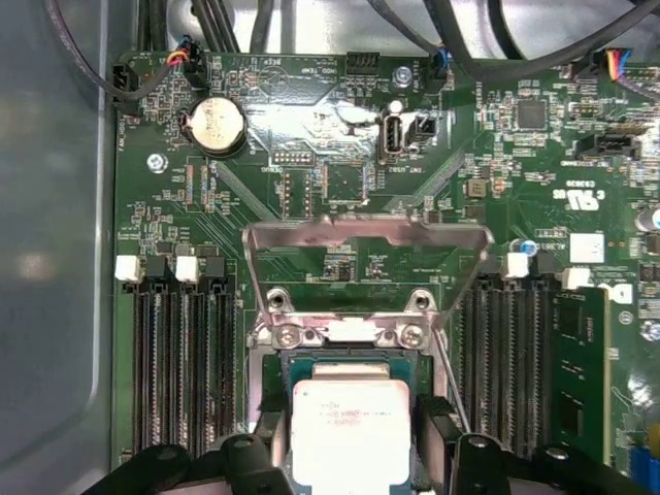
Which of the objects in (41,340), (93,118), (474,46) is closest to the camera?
(41,340)

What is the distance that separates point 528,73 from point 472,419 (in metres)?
0.14

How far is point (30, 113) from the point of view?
114 mm

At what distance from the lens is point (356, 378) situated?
0.495ft

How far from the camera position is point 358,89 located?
16.1 centimetres

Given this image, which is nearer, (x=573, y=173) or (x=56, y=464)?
(x=56, y=464)

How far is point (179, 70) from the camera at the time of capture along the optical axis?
6.24 inches

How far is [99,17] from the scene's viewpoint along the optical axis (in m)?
0.15

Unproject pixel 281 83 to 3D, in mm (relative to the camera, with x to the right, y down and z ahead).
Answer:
(-19, -67, 160)

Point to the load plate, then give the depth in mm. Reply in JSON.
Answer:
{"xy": [366, 240], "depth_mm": 160}

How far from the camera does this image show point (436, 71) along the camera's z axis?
0.15 m

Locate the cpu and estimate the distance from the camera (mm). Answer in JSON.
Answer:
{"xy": [351, 425], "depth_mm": 149}

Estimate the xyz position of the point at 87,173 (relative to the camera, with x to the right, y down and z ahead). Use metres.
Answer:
(-0.085, -0.028, 0.143)

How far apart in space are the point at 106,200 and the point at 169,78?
0.174ft

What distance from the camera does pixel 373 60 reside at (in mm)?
158

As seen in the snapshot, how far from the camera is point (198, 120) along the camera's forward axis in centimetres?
15.3

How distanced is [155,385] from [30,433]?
0.04 meters

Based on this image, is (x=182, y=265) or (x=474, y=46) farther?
(x=474, y=46)

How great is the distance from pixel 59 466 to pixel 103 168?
0.337ft
